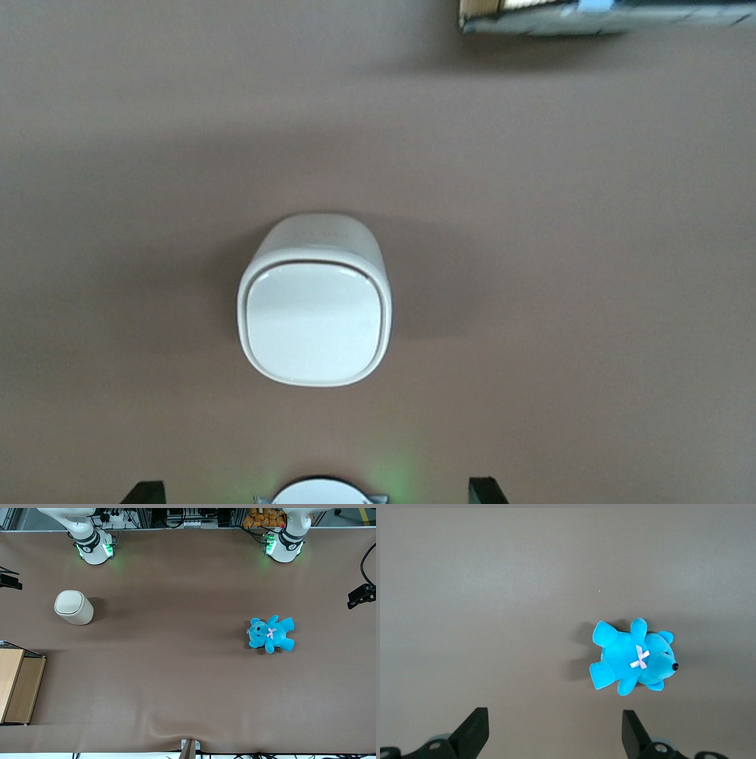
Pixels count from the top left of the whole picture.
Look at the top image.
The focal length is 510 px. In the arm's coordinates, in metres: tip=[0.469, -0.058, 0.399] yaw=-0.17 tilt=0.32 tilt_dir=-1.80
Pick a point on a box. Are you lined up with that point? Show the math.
Box: pixel (615, 3)
Where the gripper would land: (353, 176)
Error right in the picture ≈ 0.131 m
Error up in the picture ≈ 0.135 m
Picture right, in the arm's axes = (cos(yaw), sin(yaw)) = (cos(-0.17), sin(-0.17)) = (0.986, -0.169)
Picture up, in the arm's axes = (-sin(yaw), cos(yaw)) = (0.169, 0.986)
Move = error right * picture right + error up * picture up = 0.131 * (0.986, -0.169) + 0.135 * (0.169, 0.986) = (0.152, 0.111) m
New position = tip + move = (0.469, -0.058) + (0.152, 0.111) = (0.621, 0.053) m
Distance to move = sqrt(0.152^2 + 0.111^2) = 0.188 m
Lined up (within 0.02 m)? 0.188 >= 0.02, so no
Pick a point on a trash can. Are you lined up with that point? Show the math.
Trash can: pixel (316, 317)
Where the gripper would land: (353, 176)
Error right in the picture ≈ -0.030 m
Error up in the picture ≈ -0.089 m
Picture right, in the arm's axes = (cos(yaw), sin(yaw)) = (cos(-0.17), sin(-0.17)) = (0.986, -0.169)
Picture up, in the arm's axes = (-sin(yaw), cos(yaw)) = (0.169, 0.986)
Move = error right * picture right + error up * picture up = -0.030 * (0.986, -0.169) + (-0.089) * (0.169, 0.986) = (-0.045, -0.083) m
New position = tip + move = (0.469, -0.058) + (-0.045, -0.083) = (0.424, -0.141) m
Distance to move = sqrt((-0.045)^2 + (-0.083)^2) = 0.094 m
Lined up (within 0.02 m)? 0.094 >= 0.02, so no
